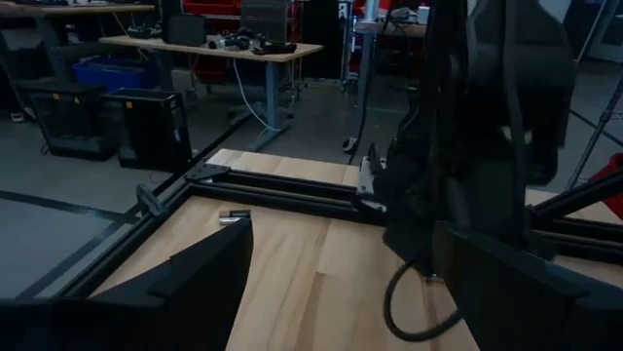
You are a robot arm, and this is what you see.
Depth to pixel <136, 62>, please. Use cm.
approximately 292.1 centimeters

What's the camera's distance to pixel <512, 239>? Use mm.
approximately 189 millimeters

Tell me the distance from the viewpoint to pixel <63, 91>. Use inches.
approximately 84.7 inches

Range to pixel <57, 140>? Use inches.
approximately 93.0 inches

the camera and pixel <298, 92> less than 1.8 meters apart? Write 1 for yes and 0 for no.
0

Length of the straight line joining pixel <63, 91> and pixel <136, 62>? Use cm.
approximately 90.9 centimeters

